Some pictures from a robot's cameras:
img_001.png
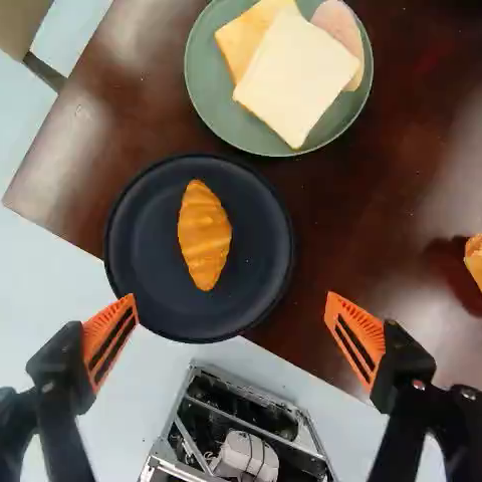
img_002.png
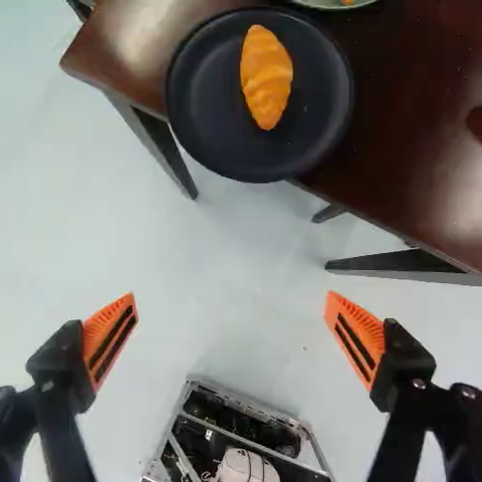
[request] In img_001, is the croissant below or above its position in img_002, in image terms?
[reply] below
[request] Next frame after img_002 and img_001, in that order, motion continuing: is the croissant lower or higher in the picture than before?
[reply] lower
